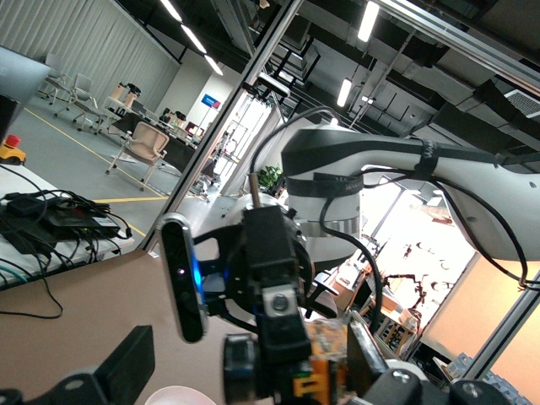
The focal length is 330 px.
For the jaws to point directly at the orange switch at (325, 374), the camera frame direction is down.
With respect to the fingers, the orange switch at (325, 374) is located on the right.
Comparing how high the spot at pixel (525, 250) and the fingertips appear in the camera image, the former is higher.
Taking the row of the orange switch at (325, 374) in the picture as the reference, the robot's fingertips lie above it.
